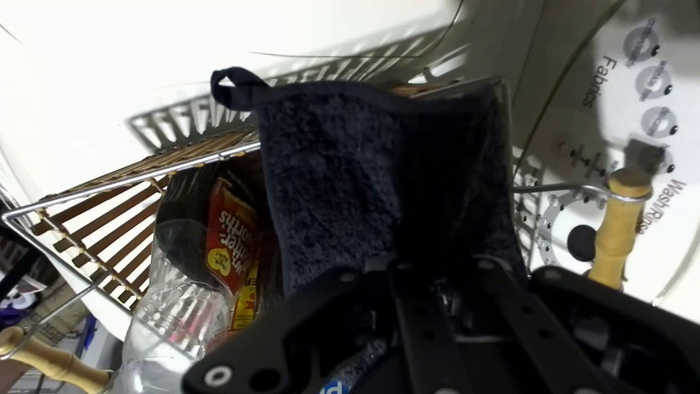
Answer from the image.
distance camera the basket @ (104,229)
33.3 centimeters

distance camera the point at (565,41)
28.3 centimeters

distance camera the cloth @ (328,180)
15.0 centimeters

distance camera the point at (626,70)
24.7 centimeters

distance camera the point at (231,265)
30.7 centimeters

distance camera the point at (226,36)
28.6 centimeters

